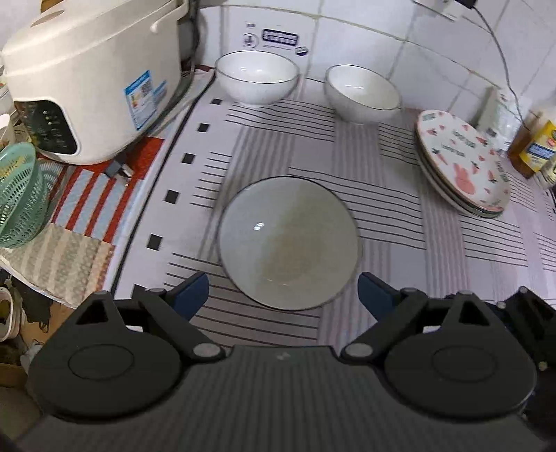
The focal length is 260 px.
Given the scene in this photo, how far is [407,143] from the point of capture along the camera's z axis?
0.363 m

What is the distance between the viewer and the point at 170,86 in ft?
1.013

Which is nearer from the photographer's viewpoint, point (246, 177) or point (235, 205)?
point (235, 205)

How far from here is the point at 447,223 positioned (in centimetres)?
30.1

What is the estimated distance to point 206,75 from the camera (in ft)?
1.273

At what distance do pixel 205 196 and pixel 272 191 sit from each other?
0.326 feet

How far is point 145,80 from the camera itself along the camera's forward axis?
24.4 centimetres

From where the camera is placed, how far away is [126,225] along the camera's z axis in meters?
0.252

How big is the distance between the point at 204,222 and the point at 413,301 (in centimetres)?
22.2

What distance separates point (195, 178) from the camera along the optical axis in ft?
0.943

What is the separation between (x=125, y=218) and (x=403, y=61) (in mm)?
480

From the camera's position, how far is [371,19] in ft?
0.980

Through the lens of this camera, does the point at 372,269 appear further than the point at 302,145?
No

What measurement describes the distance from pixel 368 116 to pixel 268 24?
223 millimetres

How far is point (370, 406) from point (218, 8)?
0.477 meters

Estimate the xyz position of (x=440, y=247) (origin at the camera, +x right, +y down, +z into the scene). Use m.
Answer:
(0.203, 0.037, 0.283)

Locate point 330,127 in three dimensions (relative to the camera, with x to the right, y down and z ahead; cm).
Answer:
(7.3, -13.0, 35.4)

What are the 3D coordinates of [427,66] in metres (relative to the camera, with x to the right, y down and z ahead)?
(0.259, -0.266, 0.344)

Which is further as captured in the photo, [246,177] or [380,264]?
[246,177]

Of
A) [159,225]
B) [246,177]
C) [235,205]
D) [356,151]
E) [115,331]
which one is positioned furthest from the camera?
[356,151]

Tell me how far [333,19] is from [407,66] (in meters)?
0.152

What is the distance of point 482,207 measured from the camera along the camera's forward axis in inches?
10.22

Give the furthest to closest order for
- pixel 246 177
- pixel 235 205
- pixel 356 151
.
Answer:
pixel 356 151 → pixel 246 177 → pixel 235 205
